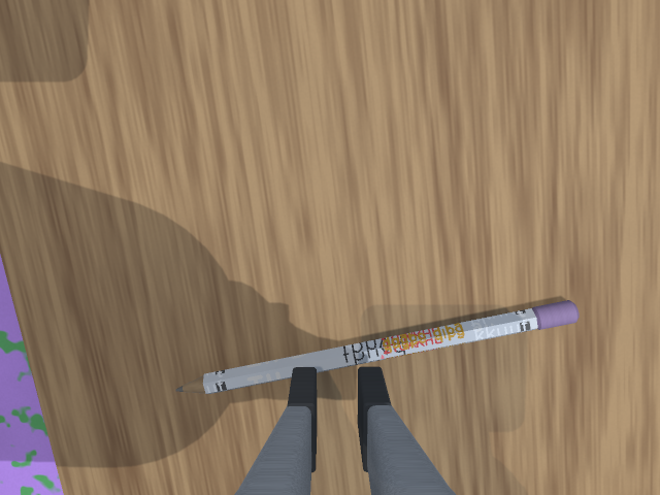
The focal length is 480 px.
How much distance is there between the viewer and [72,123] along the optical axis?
14.7 centimetres

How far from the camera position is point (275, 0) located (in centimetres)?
14.0

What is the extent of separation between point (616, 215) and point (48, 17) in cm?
18.0

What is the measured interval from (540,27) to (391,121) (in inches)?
1.96

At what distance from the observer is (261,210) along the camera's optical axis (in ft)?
0.498

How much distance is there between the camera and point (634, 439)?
0.166 metres

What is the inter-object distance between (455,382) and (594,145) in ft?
0.283

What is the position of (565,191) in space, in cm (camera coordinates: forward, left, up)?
(14.9, -7.3, 1.7)

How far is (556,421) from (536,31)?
0.411 ft

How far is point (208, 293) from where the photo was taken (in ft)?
0.517

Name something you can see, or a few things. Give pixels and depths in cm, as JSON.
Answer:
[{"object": "pencil", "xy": [388, 348], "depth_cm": 15.3}]

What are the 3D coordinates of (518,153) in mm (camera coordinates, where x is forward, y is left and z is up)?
(147, -57, 29)

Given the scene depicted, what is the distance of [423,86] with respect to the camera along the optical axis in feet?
0.471

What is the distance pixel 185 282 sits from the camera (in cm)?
15.7

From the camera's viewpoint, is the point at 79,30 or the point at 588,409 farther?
the point at 588,409

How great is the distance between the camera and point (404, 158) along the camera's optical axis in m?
0.148
